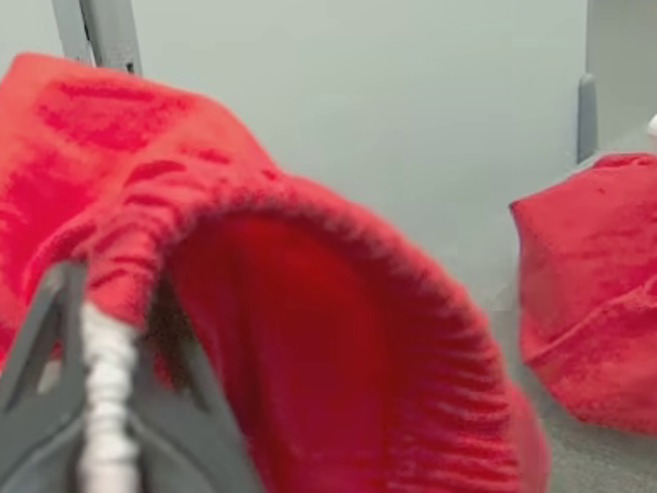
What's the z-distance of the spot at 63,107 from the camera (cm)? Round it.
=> 13 cm
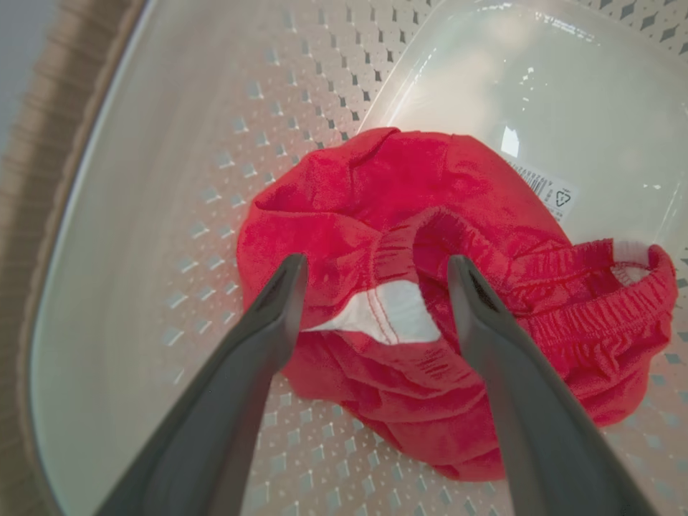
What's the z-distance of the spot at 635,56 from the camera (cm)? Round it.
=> 18 cm
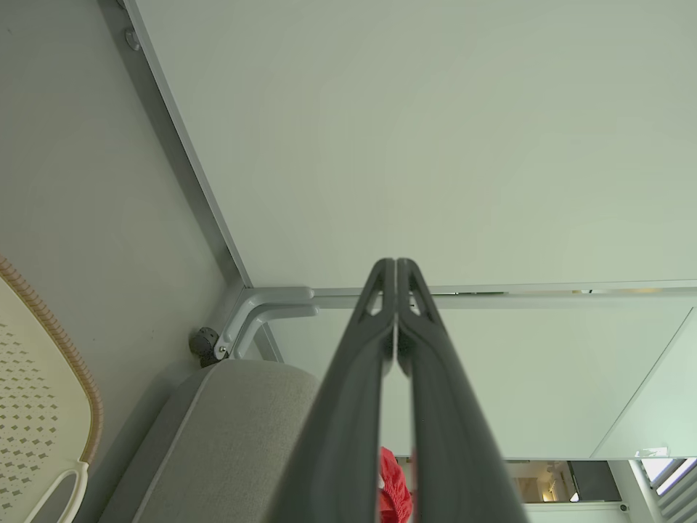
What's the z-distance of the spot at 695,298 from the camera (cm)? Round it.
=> 77 cm
